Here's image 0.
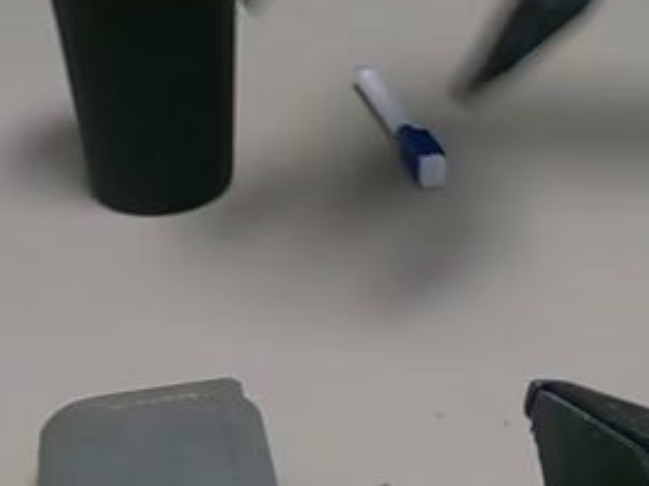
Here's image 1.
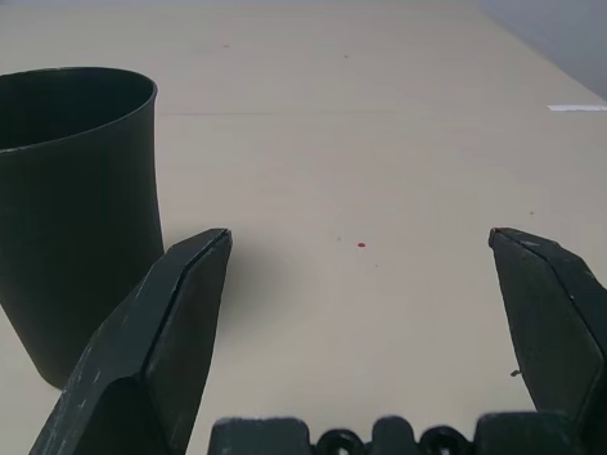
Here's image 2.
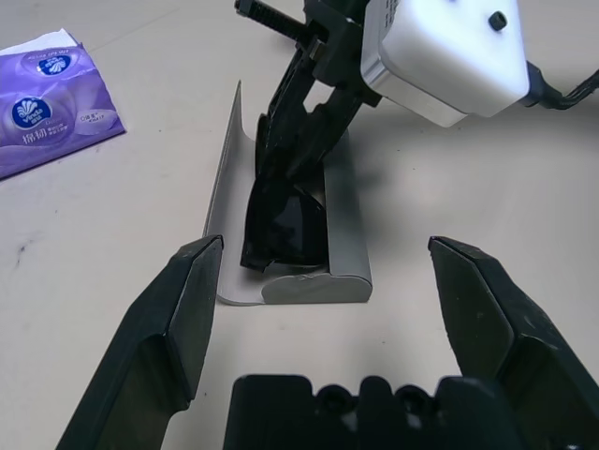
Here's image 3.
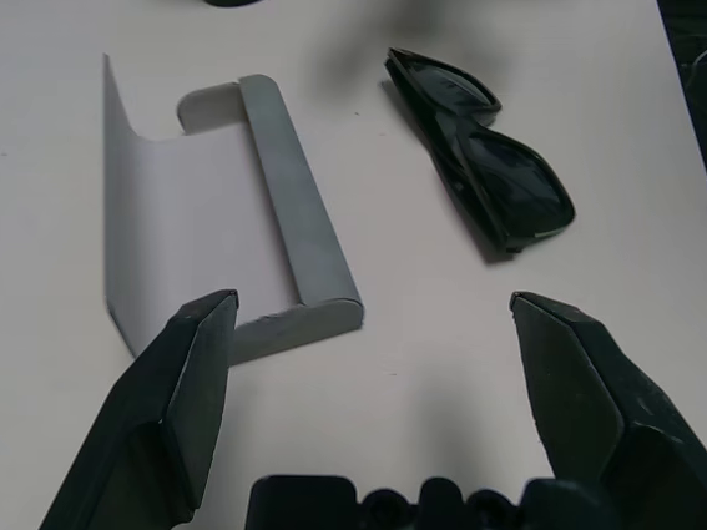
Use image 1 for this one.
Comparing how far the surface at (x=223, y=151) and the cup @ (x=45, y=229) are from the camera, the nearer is the cup @ (x=45, y=229).
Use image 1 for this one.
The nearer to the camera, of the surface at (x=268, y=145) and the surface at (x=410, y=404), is the surface at (x=410, y=404).
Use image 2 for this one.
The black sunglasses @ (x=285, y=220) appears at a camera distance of 0.203 m.
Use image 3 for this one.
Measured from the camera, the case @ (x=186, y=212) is 0.240 m away.
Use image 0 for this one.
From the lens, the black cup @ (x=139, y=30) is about 0.330 m away.
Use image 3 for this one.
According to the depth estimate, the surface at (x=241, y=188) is 0.247 m from the camera.
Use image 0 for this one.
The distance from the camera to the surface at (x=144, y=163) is 0.362 m.
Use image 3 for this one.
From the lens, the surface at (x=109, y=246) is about 0.166 m away.
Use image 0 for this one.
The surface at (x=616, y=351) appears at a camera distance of 0.303 m.
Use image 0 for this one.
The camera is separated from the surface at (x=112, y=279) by 0.337 m.
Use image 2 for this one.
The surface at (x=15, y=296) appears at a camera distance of 0.215 m.
